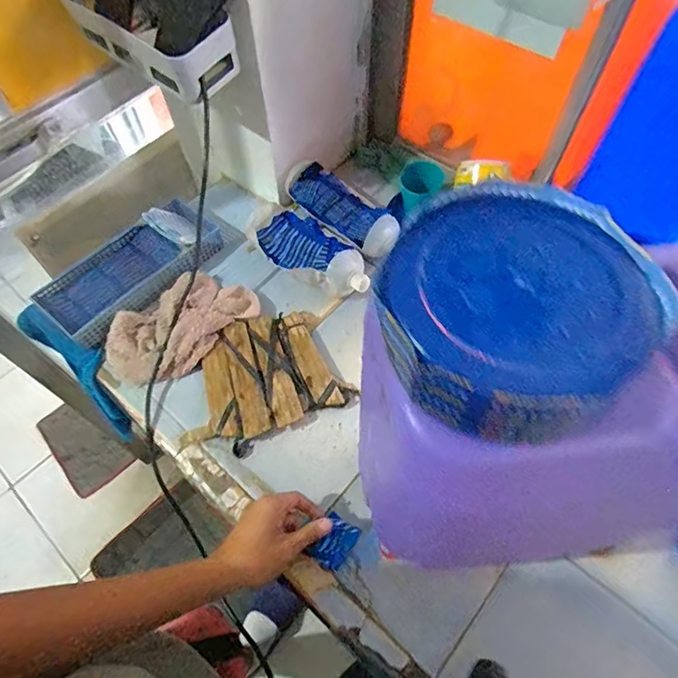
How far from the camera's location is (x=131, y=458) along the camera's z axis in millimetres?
1462

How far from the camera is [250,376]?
658mm

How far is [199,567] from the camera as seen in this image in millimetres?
451

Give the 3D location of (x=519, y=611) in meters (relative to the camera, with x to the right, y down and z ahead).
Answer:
(0.211, 0.319, 0.536)

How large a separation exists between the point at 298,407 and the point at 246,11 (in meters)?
0.521

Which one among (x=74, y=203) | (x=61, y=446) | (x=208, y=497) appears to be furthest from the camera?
(x=61, y=446)

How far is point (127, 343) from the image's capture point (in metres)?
0.687

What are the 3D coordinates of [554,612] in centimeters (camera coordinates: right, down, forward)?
(24.7, 31.3, 52.4)

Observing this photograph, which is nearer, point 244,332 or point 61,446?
point 244,332

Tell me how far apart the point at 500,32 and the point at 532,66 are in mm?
108

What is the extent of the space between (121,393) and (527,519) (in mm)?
571

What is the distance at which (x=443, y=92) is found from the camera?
2.590 ft

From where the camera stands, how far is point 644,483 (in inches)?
19.96

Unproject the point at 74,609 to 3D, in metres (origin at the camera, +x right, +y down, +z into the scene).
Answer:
(-0.226, 0.231, 0.391)

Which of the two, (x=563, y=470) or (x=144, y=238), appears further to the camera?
(x=144, y=238)

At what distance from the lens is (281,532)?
0.494m

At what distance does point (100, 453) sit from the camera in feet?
4.836

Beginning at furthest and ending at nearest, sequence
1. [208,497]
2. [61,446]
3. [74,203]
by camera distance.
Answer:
[61,446] → [74,203] → [208,497]

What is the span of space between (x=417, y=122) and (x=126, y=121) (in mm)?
1149

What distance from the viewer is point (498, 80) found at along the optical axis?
0.750 meters

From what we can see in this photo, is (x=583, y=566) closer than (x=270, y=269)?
Yes

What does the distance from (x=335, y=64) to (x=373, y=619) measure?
0.826 metres

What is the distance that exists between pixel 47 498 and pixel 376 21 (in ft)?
5.214
